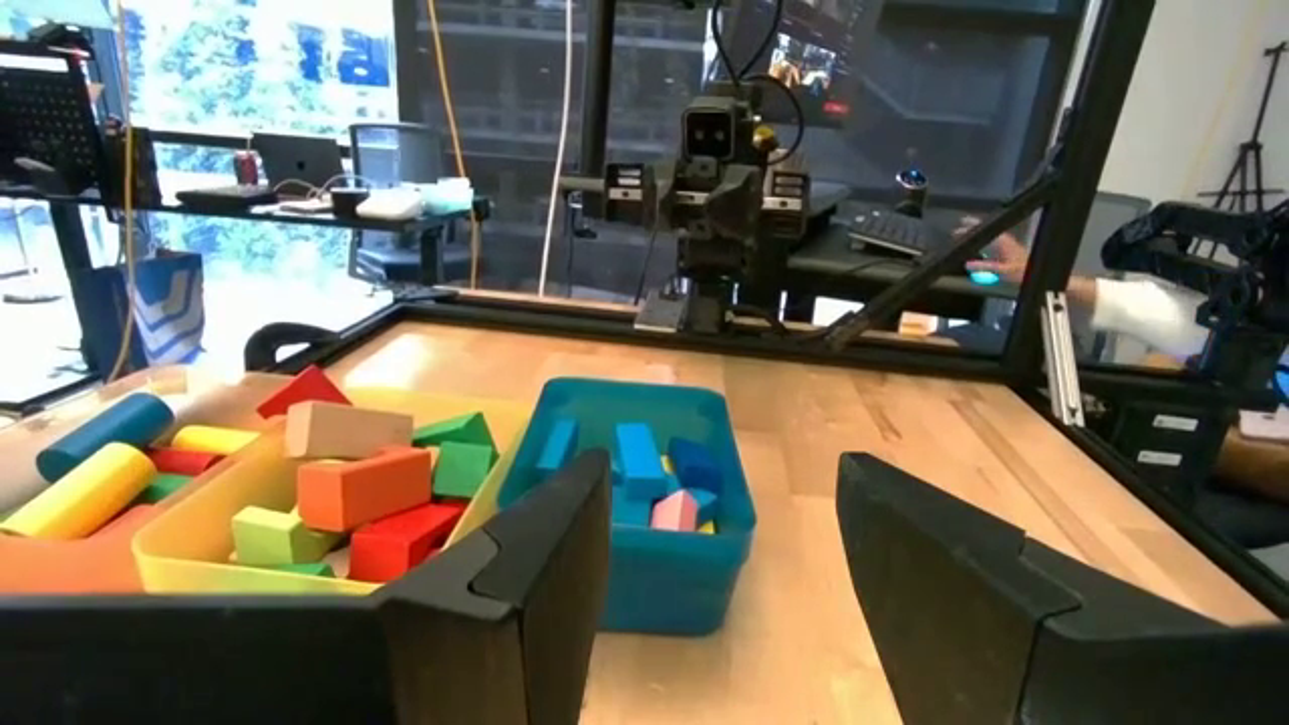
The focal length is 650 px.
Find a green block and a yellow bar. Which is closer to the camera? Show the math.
Green block: pixel (464, 466), depth ≈ 36.9 cm
Yellow bar: pixel (87, 496), depth ≈ 32.2 cm
Compare the depths: 32.2 < 36.9
Closer: yellow bar
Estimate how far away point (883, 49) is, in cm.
266.0
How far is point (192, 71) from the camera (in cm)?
294.4
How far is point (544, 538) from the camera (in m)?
0.073
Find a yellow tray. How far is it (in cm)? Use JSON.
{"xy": [186, 540], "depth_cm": 29.2}
